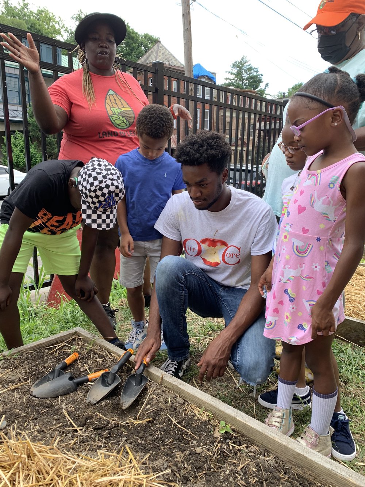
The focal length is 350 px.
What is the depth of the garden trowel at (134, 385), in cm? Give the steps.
Opposite edges: (146, 365), (120, 404)
Real size ≈ 24.5 cm
Size in the image = √((146 − 120)² + (404 − 365)²) = 47 px
Distance = focal length × real size / size in the image = 350 × 24.5 / 47 = 182.4 cm
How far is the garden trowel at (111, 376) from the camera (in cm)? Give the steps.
Opposite edges: (133, 352), (86, 400)
Real size ≈ 35.4 cm
Size in the image = √((133 − 86)² + (400 − 352)²) = 67 px
Distance = focal length × real size / size in the image = 350 × 35.4 / 67 = 184.9 cm
